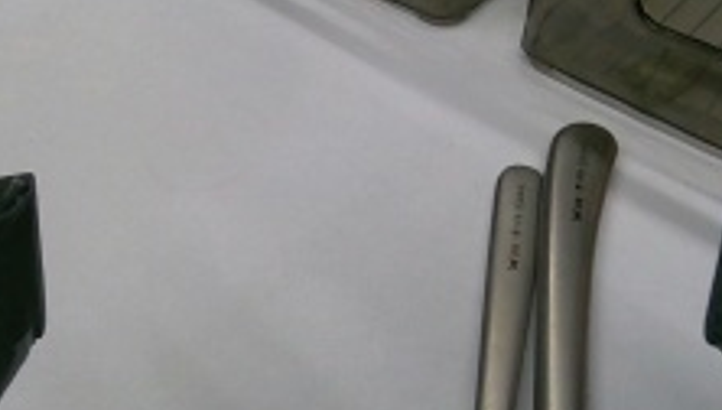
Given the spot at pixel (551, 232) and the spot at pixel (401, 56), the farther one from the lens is the spot at pixel (401, 56).
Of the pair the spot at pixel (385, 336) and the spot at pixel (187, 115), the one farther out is the spot at pixel (187, 115).
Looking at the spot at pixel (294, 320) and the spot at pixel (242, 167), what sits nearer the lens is the spot at pixel (294, 320).
